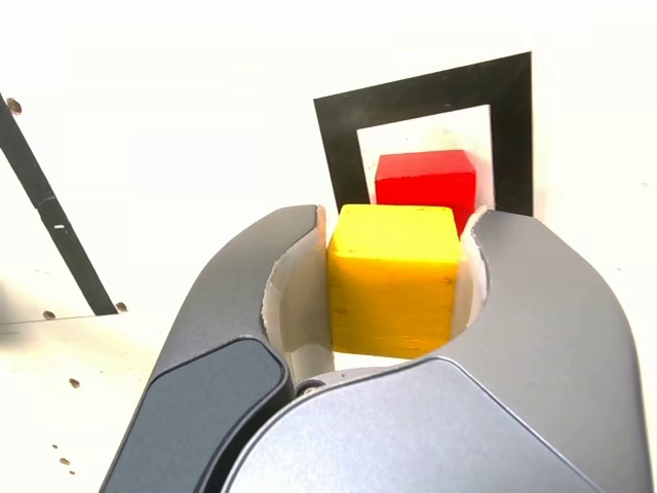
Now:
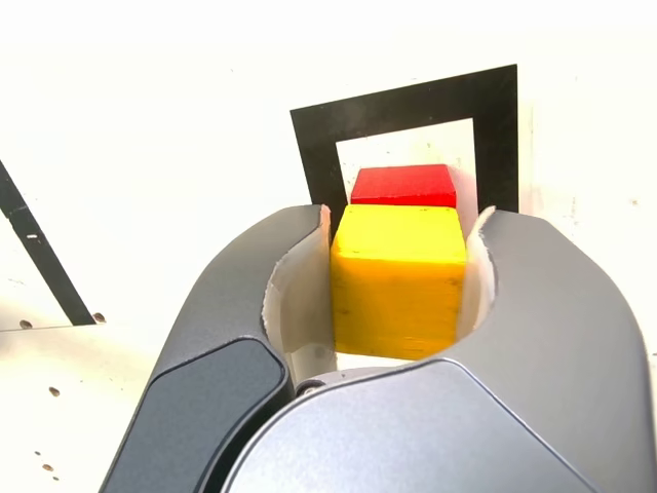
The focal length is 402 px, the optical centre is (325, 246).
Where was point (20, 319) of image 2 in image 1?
[43, 310]
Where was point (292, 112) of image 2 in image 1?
[315, 101]
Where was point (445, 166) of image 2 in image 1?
[462, 152]
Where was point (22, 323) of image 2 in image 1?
[45, 313]
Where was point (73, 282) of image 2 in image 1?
[97, 272]
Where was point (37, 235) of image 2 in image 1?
[64, 225]
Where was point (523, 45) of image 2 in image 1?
[536, 34]
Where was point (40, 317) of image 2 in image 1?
[64, 308]
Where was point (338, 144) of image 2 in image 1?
[359, 131]
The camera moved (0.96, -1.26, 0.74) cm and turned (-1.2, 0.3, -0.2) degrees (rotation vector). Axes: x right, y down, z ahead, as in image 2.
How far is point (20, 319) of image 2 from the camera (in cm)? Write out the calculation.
In image 1: (43, 310)
Lens distortion: small
Corrected for the turn = (43, 310) rotated by (1.2, -0.3, 0.2) degrees = (41, 301)
Disparity in x = 41 - 20 = 21 px
Pixels from centre = 41 - 325 = -284 px
Depth = (focal length × move right - pixels from centre × move ahead) / disparity = (402 × 0.96 - (-284) × 0.74) / 21 = (385.92 - (-210.16)) / 21 = 596.08 / 21 = 28.4 cm
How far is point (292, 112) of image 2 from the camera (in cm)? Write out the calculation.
In image 1: (315, 101)
Lens distortion: small
Corrected for the turn = (315, 101) rotated by (1.2, -0.3, 0.2) degrees = (313, 91)
Disparity in x = 313 - 292 = 21 px
Pixels from centre = 313 - 325 = -12 px
Depth = (focal length × move right - pixels from centre × move ahead) / disparity = (402 × 0.96 - (-12) × 0.74) / 21 = (385.92 - (-8.88)) / 21 = 394.8 / 21 = 18.8 cm
